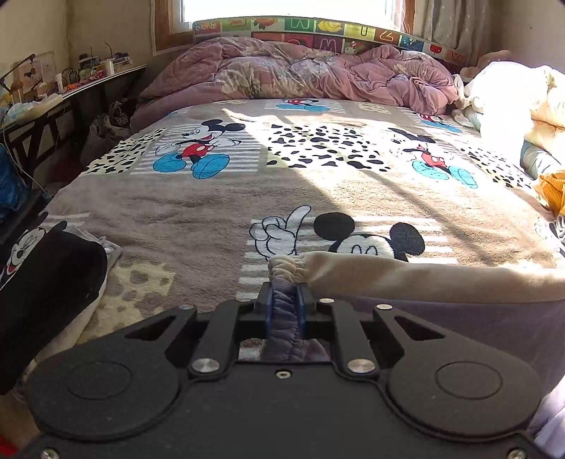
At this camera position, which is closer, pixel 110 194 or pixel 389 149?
pixel 110 194

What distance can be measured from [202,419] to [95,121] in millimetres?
1610

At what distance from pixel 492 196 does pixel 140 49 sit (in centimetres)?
178.4

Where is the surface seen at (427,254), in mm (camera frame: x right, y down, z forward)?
(196, 36, 322)

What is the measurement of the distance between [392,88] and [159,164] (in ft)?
3.594

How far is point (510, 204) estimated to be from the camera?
17.61 inches

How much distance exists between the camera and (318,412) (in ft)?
0.150

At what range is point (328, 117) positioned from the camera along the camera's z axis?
80.4 cm

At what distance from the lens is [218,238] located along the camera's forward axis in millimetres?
346

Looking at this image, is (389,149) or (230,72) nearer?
(389,149)

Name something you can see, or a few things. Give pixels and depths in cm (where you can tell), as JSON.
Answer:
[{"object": "cartoon-mouse blanket", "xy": [198, 212], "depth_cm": 39.0}, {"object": "cluttered desk", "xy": [71, 92]}, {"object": "black garment", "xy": [46, 282]}, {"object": "pink duvet", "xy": [300, 74], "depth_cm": 103.5}]

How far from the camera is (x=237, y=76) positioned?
3.287ft

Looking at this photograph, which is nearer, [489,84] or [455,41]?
[489,84]

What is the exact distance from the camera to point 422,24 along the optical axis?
106.0 cm

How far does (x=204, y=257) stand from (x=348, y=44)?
4.720ft

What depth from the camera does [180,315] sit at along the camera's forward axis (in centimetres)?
8.5

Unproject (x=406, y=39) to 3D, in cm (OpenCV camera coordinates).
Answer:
(70.6, -109.2, 111.3)

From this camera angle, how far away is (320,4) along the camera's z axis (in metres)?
1.075
